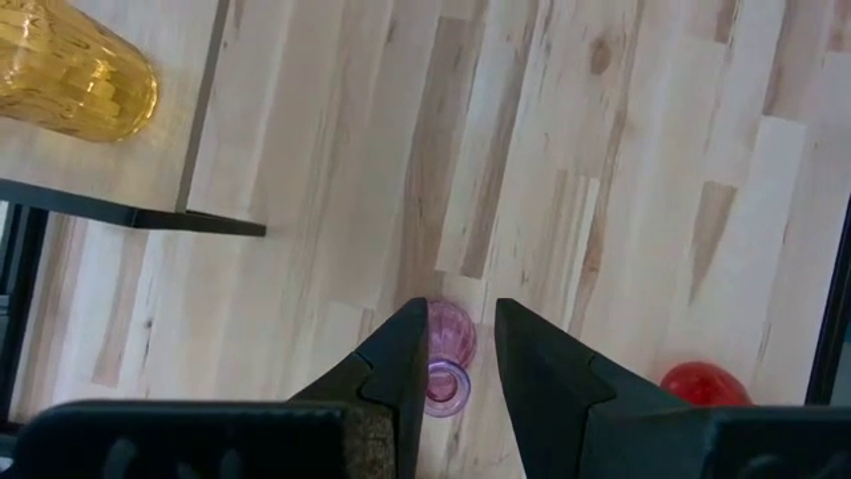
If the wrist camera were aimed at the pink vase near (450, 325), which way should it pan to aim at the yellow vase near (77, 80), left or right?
left

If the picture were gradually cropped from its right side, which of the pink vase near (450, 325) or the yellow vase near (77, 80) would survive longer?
the yellow vase

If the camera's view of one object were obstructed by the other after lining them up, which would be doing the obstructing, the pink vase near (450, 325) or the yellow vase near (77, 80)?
the yellow vase

